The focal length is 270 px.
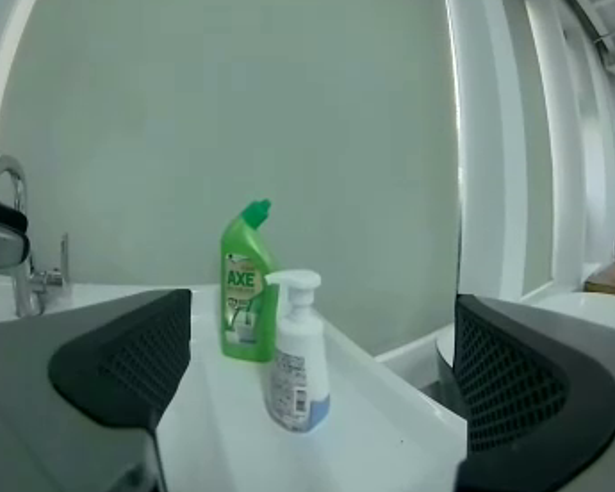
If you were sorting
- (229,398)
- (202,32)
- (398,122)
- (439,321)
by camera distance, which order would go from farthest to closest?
(439,321), (398,122), (202,32), (229,398)

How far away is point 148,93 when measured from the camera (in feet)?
1.67

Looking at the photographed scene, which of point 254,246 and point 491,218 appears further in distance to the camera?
point 491,218

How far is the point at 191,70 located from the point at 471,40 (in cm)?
111.3

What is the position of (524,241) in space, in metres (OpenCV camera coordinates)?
(0.875, 0.030, 0.934)

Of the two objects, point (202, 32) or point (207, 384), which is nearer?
point (207, 384)

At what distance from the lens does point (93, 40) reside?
0.42 meters

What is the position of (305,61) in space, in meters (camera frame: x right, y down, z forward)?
(-0.008, -0.509, 0.634)

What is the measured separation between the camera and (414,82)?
0.80 meters

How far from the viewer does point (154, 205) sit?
22.33 inches

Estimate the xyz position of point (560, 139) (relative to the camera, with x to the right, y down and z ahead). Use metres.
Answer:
(1.548, -0.537, 1.176)

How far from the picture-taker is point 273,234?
0.69 m

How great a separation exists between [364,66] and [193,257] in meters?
0.74

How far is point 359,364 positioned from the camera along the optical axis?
375 mm

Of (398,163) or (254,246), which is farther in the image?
(398,163)

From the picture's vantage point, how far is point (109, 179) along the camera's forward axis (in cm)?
51.7

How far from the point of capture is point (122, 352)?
5.8cm

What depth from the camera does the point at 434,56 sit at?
0.82 m

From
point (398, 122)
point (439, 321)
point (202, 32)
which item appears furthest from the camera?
point (439, 321)

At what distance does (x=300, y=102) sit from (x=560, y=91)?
1.75m

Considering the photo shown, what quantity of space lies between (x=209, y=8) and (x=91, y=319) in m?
0.80

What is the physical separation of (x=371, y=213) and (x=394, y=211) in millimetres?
93

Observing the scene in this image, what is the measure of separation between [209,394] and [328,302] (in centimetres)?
50.0
